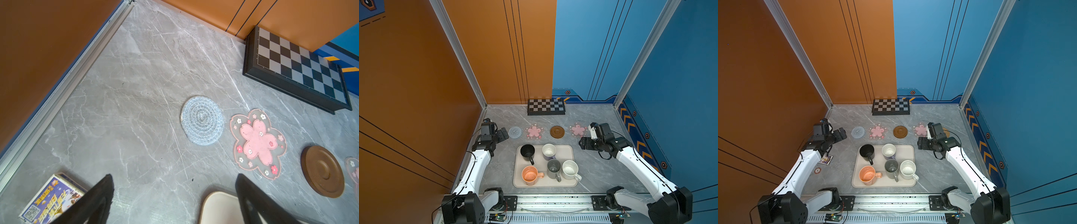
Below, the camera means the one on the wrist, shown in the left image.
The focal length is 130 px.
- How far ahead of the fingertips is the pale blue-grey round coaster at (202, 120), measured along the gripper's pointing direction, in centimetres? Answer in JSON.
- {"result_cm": 18}
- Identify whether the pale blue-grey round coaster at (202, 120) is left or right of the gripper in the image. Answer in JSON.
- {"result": "right"}
